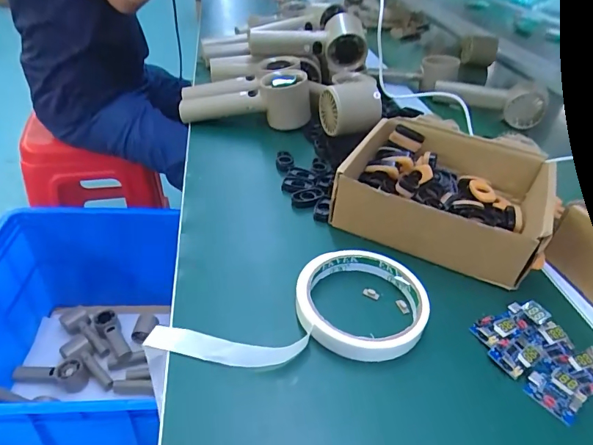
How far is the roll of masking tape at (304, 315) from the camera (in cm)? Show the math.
Edges: (152, 329), (429, 315)
Real span ≈ 19.4 cm
Span in the image = √((429 - 152)² + (329 - 315)²) = 277 px
Focal length ≈ 420 px
Depth = focal length · real span / span in the image = 420 · 19.4 / 277 = 29.4 cm
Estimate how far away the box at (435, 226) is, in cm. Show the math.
Edges: (341, 163), (551, 238)
Real span ≈ 20.6 cm
Span in the image = √((551 - 341)² + (238 - 163)²) = 223 px
Depth = focal length · real span / span in the image = 420 · 20.6 / 223 = 38.8 cm
